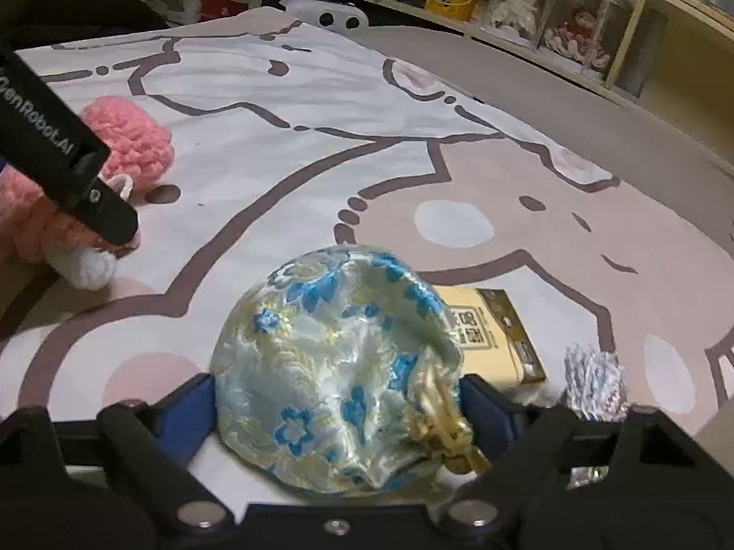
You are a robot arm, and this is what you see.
### Looking at this photo, what's the depth of the blue-flowered satin pouch in centimetres? Answer in JSON.
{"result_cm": 12.6}

### What width must the gripper clear to close on the blue-flowered satin pouch in centimetres? Answer in JSON.
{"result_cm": 7.3}

